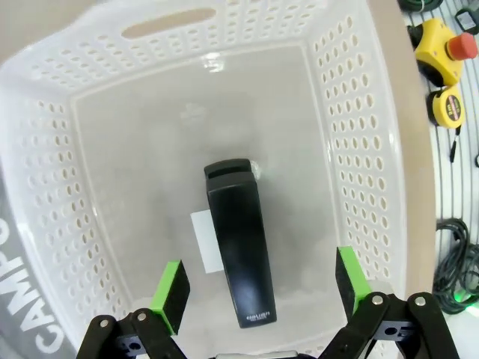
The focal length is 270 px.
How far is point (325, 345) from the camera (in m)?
0.215
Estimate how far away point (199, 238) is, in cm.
20.0
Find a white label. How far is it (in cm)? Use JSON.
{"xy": [203, 242], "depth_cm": 20.1}
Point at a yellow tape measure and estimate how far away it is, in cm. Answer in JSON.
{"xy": [449, 107], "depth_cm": 30.3}
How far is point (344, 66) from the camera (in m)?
0.148
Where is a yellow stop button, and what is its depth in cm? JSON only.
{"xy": [441, 41], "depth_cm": 26.9}
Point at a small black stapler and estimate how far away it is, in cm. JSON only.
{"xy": [239, 247], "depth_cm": 15.9}
